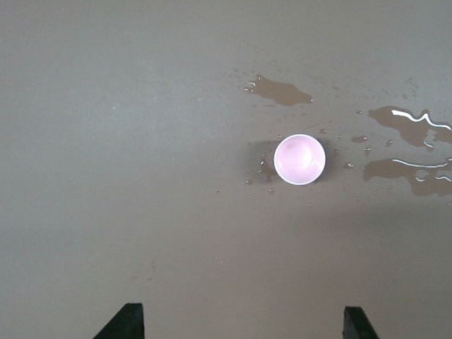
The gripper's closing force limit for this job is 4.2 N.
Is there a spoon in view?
No, there's no spoon.

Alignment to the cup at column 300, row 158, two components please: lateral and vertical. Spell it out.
two inches to the right; three inches up

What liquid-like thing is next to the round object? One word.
Water

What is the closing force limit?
The closing force limit is 4.2 N.

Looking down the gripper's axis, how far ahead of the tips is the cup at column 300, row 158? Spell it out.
fifteen inches

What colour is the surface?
Greyish brown

